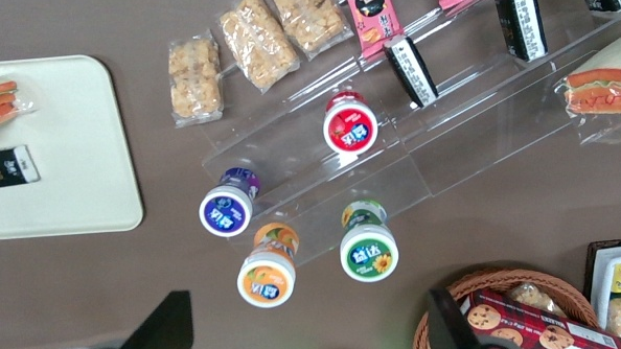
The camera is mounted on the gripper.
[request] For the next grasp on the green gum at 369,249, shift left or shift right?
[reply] Right
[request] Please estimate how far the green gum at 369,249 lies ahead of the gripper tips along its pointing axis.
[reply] Approximately 217mm
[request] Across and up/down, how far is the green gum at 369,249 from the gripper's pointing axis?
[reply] Right: 37mm and down: 63mm
